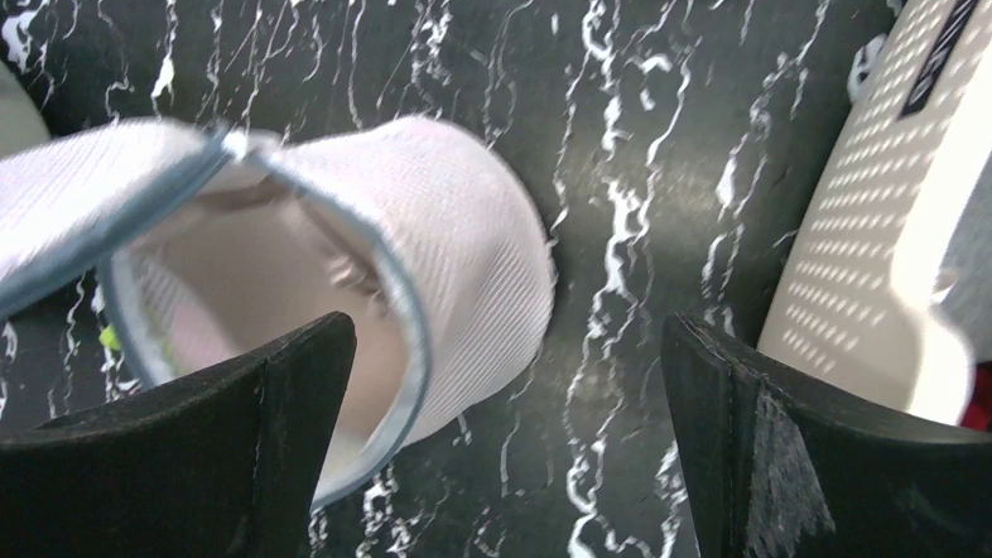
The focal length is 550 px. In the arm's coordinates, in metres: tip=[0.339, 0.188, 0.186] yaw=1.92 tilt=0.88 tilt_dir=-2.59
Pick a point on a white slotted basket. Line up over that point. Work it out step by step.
White slotted basket: at (964, 58)
Spot straight below the gripper: (586, 284)
Offset right in the picture ≈ 0.124 m
Offset up in the picture ≈ 0.072 m
Picture right, in the arm's axes = (cos(yaw), sin(yaw)) = (cos(1.92), sin(1.92)) = (-0.342, 0.940)
Picture up, in the arm's axes = (-sin(yaw), cos(yaw)) = (-0.940, -0.342)
Move = offset right × picture right + offset up × picture up = 0.124 × (-0.342, 0.940) + 0.072 × (-0.940, -0.342) = (-0.110, 0.092) m
New position = tip + move = (0.339, 0.188) + (-0.110, 0.092) = (0.229, 0.280) m
Length of the move = √((-0.110)² + 0.092²) = 0.143 m
Lined up already (within 0.02 m)? 0.143 ≥ 0.02, so no
